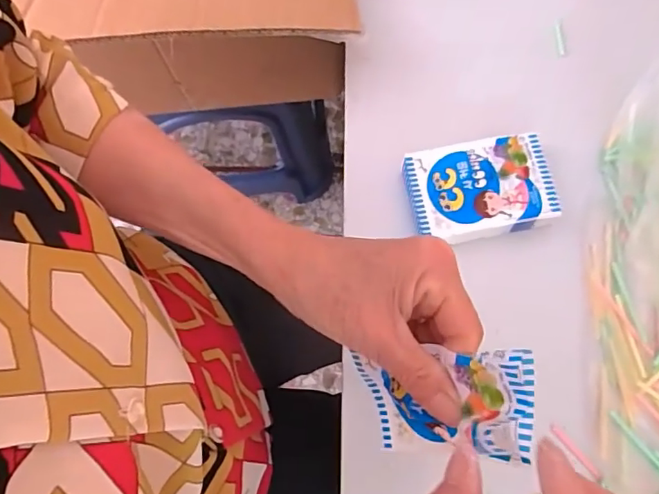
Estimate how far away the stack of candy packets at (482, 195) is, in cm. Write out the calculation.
Edges: (410, 204), (552, 175)
Real size ≈ 11.1 cm
Size in the image = √((552 - 410)² + (204 - 175)²) = 145 px
Focal length ≈ 530 px
Depth = focal length × real size / size in the image = 530 × 11.1 / 145 = 40.6 cm
